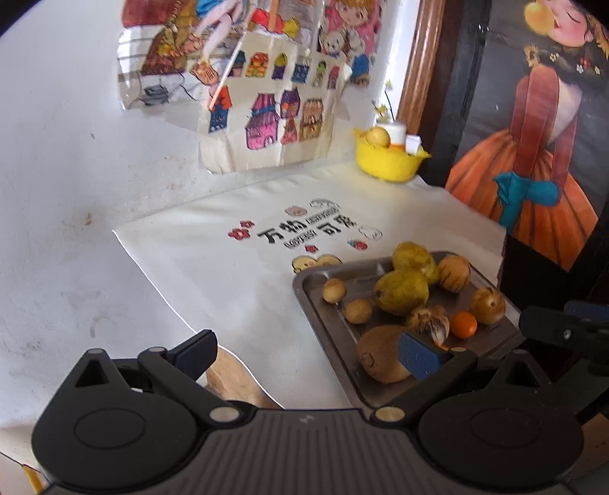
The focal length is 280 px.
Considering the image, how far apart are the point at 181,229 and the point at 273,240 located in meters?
0.137

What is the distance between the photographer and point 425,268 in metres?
0.335

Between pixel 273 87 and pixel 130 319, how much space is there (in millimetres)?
506

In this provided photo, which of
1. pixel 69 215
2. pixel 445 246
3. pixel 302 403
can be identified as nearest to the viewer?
pixel 302 403

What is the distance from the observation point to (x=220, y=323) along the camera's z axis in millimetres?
269

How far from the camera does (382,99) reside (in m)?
0.693

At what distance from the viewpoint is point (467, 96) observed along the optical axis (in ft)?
2.355

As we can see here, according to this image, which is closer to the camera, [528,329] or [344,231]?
[528,329]

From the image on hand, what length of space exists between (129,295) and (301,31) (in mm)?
587

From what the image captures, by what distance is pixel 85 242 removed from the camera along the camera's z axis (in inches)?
12.73

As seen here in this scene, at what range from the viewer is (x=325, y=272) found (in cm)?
34.0

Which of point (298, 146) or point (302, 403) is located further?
point (298, 146)

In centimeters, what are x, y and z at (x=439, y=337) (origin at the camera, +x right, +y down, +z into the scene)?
(13.0, 7.1, 25.0)

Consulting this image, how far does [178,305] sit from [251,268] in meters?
0.103

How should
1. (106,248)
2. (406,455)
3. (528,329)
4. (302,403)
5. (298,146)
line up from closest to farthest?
(406,455), (528,329), (302,403), (106,248), (298,146)

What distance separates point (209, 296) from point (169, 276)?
6.1cm

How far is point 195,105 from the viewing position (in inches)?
14.14

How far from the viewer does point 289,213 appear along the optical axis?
470 millimetres

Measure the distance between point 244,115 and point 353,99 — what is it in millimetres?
349

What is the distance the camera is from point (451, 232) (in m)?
0.527

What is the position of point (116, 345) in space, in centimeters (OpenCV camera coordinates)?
(-37.6, 16.0, 44.9)

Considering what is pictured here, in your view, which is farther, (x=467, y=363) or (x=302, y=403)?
(x=302, y=403)

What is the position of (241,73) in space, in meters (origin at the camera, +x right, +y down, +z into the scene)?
(-0.107, -0.310, 0.373)
